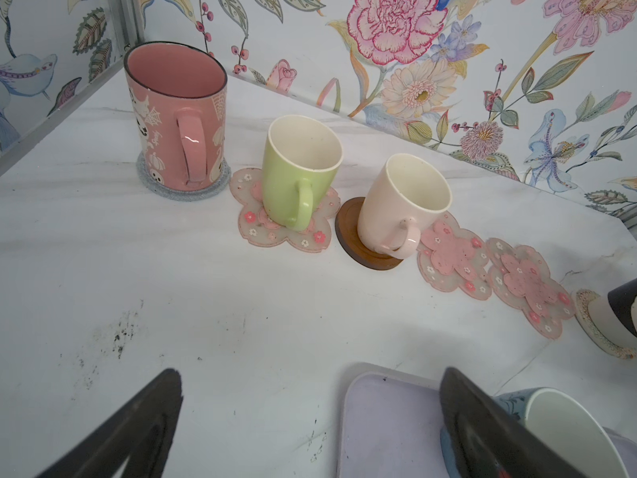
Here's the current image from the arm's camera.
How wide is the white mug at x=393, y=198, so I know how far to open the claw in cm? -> Approx. 7.4 cm.
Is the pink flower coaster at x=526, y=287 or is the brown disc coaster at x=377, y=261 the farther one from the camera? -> The pink flower coaster.
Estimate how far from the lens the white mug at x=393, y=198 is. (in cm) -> Approx. 27.9 cm.
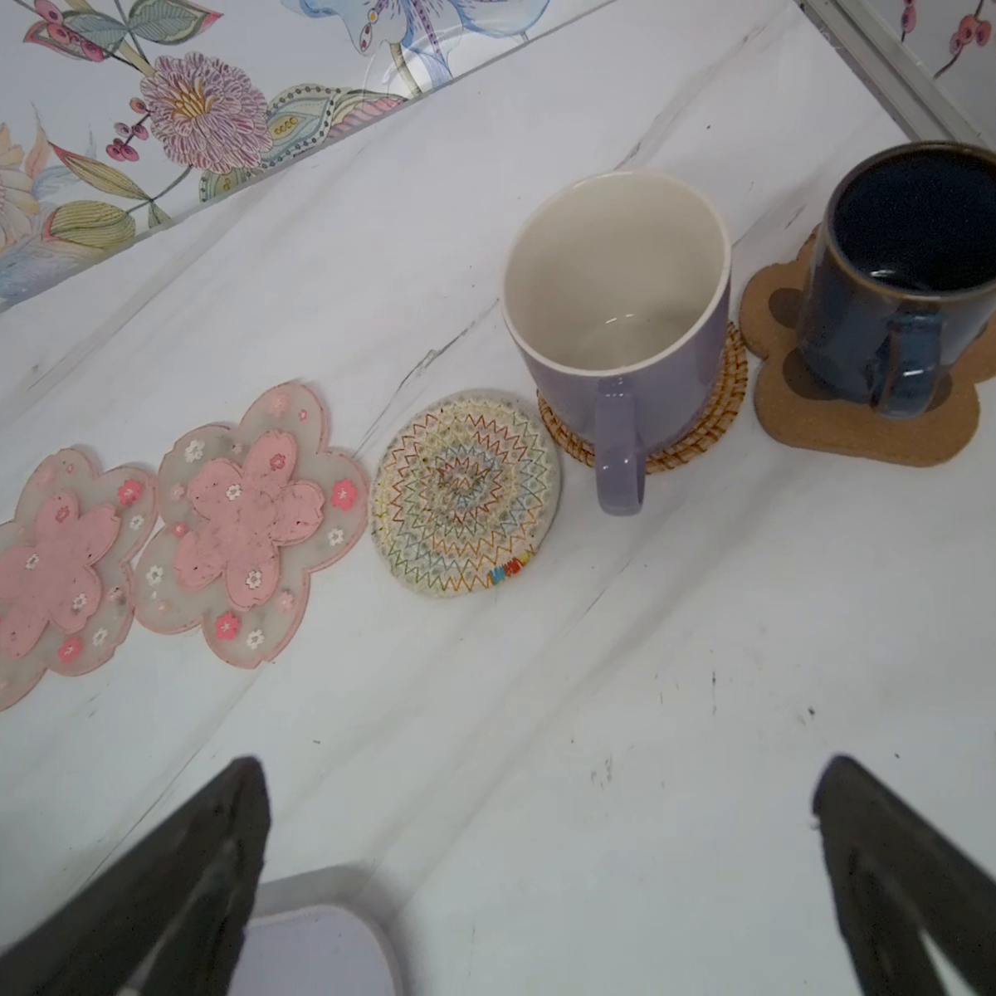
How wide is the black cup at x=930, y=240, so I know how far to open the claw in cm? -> Approx. 6.2 cm.
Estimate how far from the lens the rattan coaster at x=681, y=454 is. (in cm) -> Approx. 26.9 cm.
